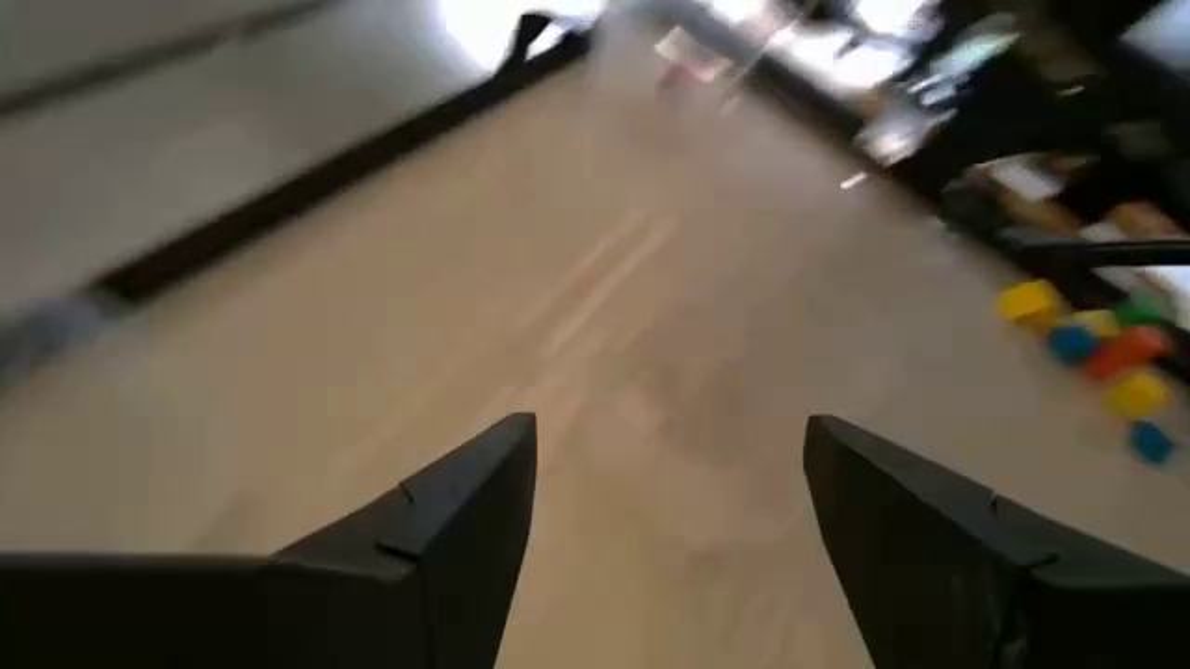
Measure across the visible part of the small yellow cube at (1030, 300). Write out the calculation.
True size ≈ 6.2 cm
Edge pixels: (1002, 292), (1060, 310)
Size in the image = √((1060 − 1002)² + (310 − 292)²) = 61 px
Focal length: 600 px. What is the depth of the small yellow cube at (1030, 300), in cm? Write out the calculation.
Distance = focal length × true size ÷ size in the image = 600 × 6.2 ÷ 61 = 61.0 cm
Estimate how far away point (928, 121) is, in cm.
64.9
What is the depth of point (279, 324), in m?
0.374
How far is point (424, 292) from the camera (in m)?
0.416
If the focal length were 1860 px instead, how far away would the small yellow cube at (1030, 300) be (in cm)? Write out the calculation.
Distance = focal length × true size ÷ size in the image = 1860 × 6.2 ÷ 61 = 189.0 cm
